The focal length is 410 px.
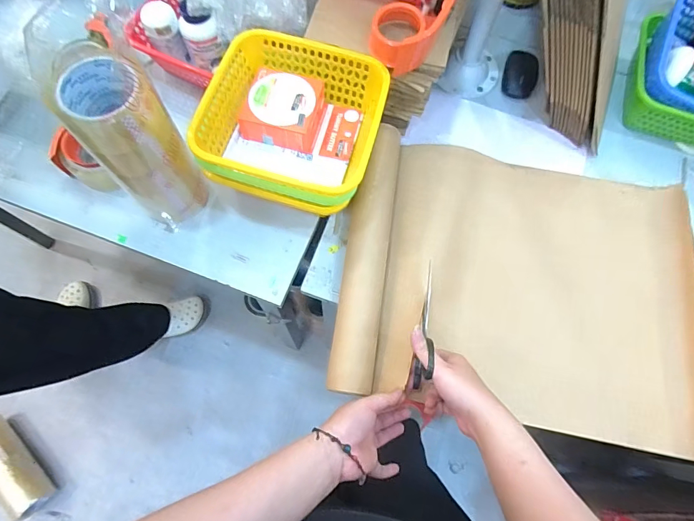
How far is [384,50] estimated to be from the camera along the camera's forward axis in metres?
0.551

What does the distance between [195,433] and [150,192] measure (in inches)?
38.34

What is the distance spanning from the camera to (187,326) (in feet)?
4.270

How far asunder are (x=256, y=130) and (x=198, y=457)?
1.090m

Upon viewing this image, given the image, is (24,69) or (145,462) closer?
(24,69)

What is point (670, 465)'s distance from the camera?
121.0cm

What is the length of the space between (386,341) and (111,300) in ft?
3.837

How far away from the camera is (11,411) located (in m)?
1.208

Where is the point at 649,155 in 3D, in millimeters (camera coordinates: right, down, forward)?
(533, -184, 718)

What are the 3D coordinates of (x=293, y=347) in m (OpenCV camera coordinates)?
(-0.171, 0.278, 1.302)

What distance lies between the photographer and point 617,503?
0.825 m

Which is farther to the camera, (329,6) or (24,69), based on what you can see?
(24,69)

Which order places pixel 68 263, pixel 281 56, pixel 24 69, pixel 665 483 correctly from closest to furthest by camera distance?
pixel 281 56 → pixel 24 69 → pixel 665 483 → pixel 68 263

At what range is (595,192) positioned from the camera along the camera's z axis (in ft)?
2.276

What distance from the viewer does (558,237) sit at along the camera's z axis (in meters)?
0.663

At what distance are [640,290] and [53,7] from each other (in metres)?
1.124

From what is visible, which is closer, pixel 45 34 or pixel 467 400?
pixel 467 400

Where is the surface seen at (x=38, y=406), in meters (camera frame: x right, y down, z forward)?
(-0.932, 0.440, 1.230)

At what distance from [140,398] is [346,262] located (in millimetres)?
1015

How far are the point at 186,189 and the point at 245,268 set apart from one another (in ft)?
0.468

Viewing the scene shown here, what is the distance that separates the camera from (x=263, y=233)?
64.3cm

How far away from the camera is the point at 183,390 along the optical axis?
4.200 feet

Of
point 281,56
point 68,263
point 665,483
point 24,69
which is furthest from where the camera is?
point 68,263
